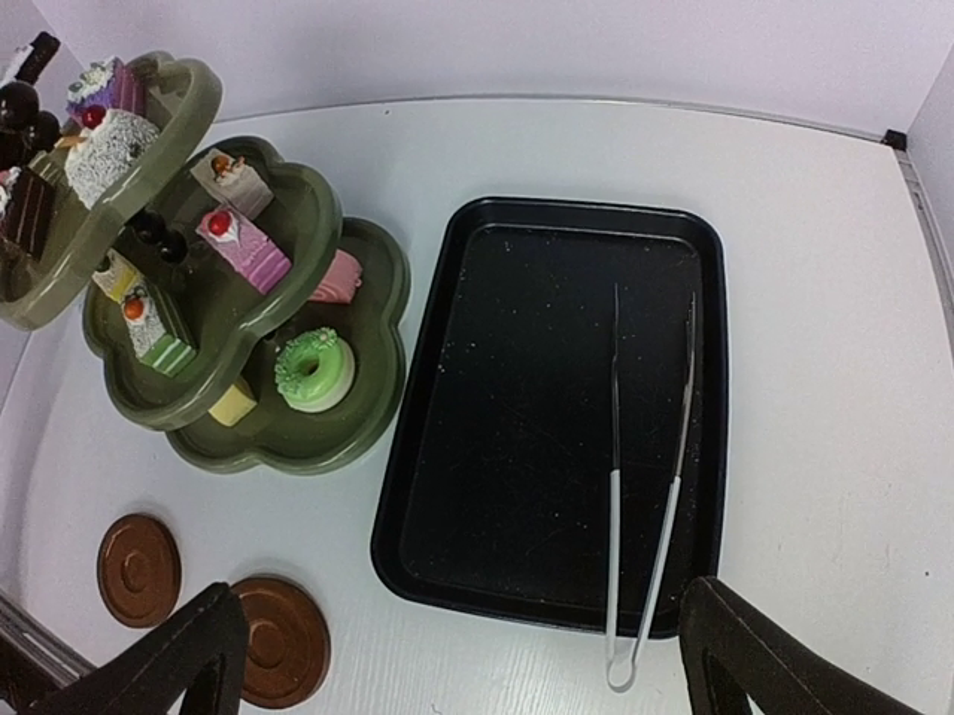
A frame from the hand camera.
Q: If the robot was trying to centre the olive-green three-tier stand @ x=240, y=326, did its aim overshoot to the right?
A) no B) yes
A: B
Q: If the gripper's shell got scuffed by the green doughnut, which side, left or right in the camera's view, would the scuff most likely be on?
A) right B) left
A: B
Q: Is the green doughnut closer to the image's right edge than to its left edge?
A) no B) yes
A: A
